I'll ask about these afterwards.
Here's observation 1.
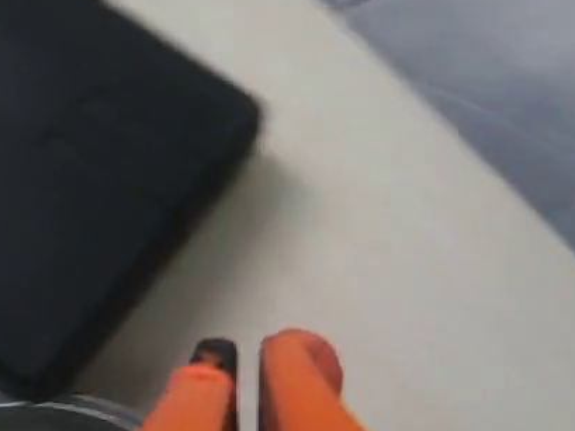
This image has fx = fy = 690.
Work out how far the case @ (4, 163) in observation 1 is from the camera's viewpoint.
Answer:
Approximately 13.5 inches.
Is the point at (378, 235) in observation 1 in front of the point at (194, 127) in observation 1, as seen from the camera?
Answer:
No.
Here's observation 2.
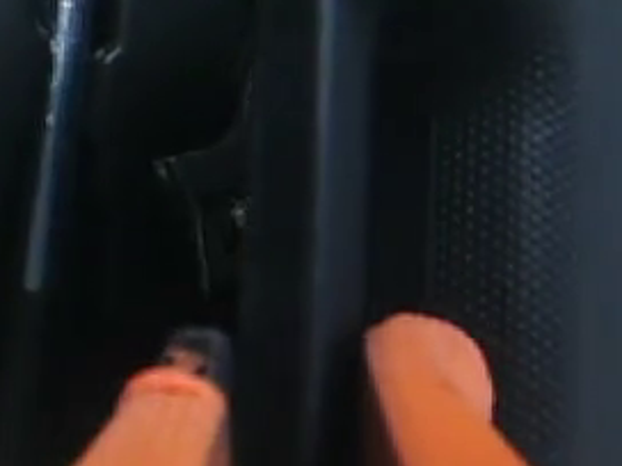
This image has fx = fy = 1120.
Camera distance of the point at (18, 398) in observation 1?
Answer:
Approximately 12.8 inches.
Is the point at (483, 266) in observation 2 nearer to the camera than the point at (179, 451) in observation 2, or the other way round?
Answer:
The point at (179, 451) in observation 2.
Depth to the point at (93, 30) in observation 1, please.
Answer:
Approximately 15.4 inches.
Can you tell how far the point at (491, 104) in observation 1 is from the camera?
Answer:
Approximately 22.2 inches.
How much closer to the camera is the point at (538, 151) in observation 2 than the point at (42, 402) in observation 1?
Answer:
7.5 inches.
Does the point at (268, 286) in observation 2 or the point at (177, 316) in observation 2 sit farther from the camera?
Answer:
The point at (177, 316) in observation 2.
